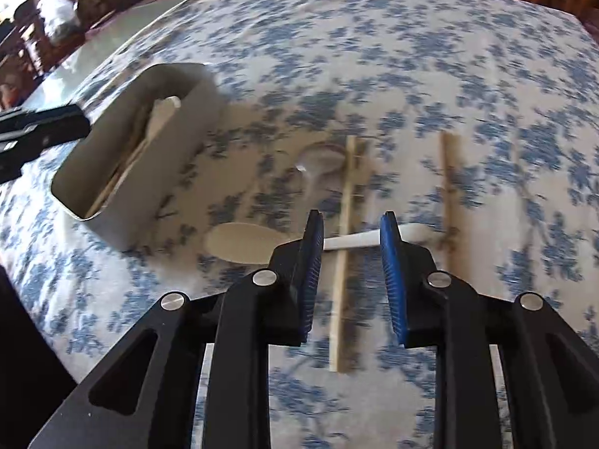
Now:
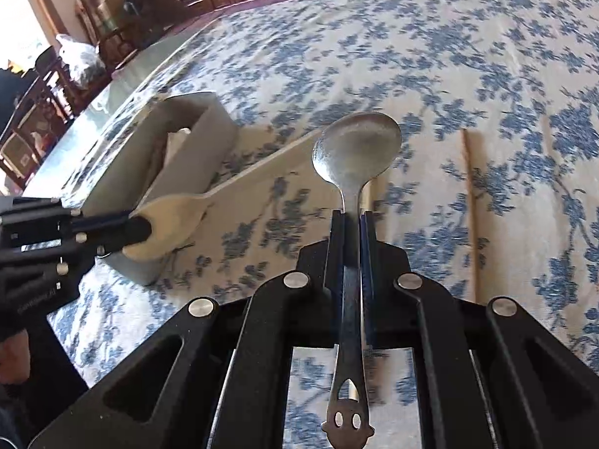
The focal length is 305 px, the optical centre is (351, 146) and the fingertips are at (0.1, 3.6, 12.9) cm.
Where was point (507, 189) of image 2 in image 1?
[477, 188]
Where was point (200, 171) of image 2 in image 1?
[187, 141]
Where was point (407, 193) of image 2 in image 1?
[389, 181]
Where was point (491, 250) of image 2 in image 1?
[461, 238]
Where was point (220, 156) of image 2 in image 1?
[206, 128]
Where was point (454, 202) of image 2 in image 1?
[430, 193]
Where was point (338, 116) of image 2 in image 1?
[324, 105]
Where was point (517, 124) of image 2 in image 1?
[489, 132]
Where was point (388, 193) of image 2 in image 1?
[370, 180]
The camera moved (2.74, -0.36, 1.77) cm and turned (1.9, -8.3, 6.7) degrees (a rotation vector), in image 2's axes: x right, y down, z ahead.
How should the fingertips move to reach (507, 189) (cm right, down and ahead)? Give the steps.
Same point in image 1: (477, 188)
Lens distortion: too large to triangulate
Estimated depth: about 19.5 cm
Right of the camera: about 11.1 cm
Down from the camera: about 3.1 cm
Offset = (right, down, depth) - fingertips = (11.1, 3.1, 19.5) - (0.1, 3.6, 12.9) = (11.0, -0.5, 6.6) cm
Between the fingers? no
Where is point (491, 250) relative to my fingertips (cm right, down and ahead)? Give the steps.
Same point in image 1: (461, 238)
Lens distortion: too large to triangulate
Estimated depth: about 16.8 cm
Right of the camera: about 8.8 cm
Down from the camera: about 6.5 cm
Offset = (right, down, depth) - fingertips = (8.8, 6.5, 16.8) - (0.1, 3.6, 12.9) = (8.7, 2.9, 3.9) cm
Between the fingers? no
